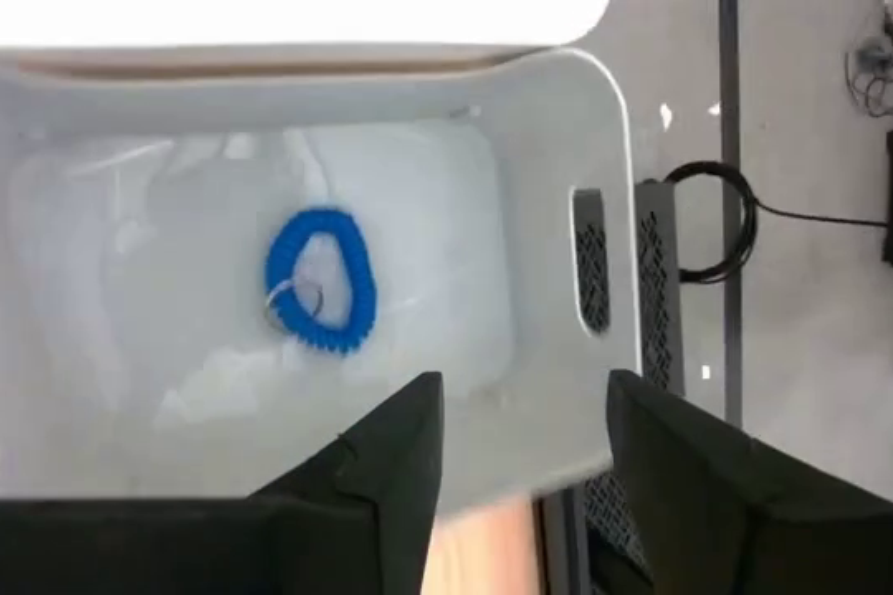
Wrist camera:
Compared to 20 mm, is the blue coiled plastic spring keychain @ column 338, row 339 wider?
Yep.
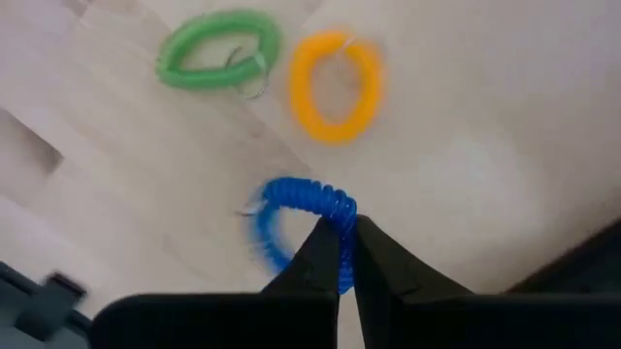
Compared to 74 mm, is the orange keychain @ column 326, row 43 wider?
Nope.
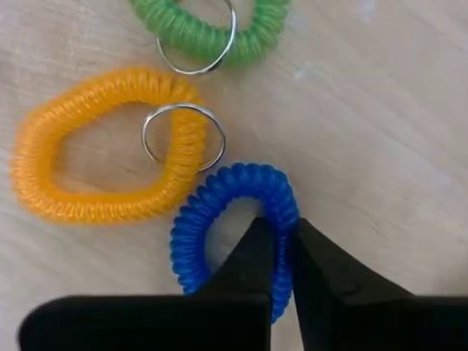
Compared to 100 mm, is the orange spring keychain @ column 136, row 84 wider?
Nope.
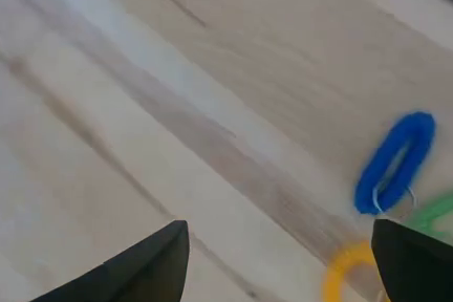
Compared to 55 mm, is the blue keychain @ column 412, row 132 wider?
Nope.
